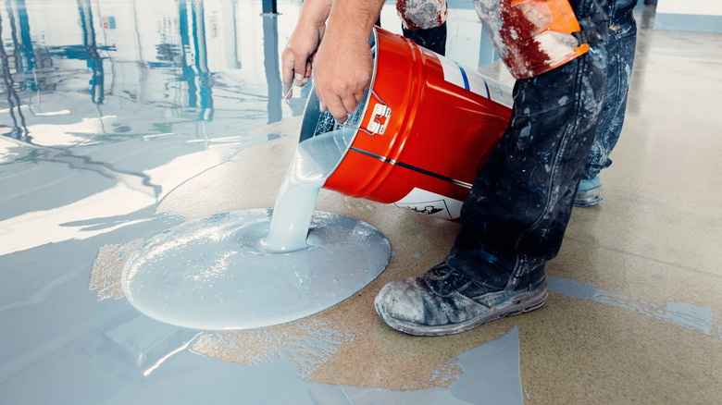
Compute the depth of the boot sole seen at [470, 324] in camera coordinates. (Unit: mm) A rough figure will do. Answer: About 1047 millimetres from the camera.
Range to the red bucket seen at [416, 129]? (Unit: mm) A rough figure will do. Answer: I'd estimate 1114 millimetres.
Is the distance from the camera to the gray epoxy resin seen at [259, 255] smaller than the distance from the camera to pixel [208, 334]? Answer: no
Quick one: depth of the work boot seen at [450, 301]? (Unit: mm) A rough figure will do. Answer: Maybe 1053 millimetres.
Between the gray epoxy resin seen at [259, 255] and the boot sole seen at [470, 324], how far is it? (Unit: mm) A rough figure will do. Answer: approx 401 millimetres
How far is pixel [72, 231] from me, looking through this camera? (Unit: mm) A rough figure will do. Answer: The depth is 1282 millimetres.
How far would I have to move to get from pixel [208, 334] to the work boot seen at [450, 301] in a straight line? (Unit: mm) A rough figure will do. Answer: The distance is about 387 millimetres.
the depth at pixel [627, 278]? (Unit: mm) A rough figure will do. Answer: Approximately 1184 millimetres.
